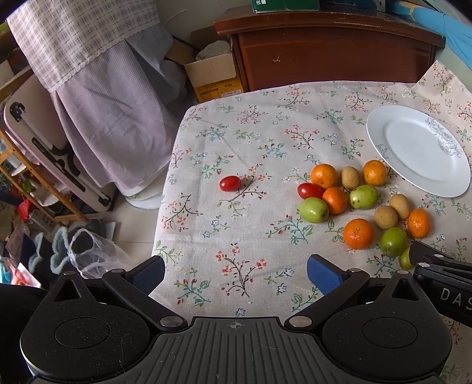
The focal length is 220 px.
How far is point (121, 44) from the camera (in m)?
0.347
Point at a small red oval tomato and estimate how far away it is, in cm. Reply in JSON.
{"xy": [230, 183], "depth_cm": 27.5}
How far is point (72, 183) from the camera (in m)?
0.597
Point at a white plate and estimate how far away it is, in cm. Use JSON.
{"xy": [413, 143], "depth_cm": 26.0}
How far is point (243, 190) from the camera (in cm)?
28.2
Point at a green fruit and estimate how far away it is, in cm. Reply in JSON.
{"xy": [313, 209], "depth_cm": 21.9}
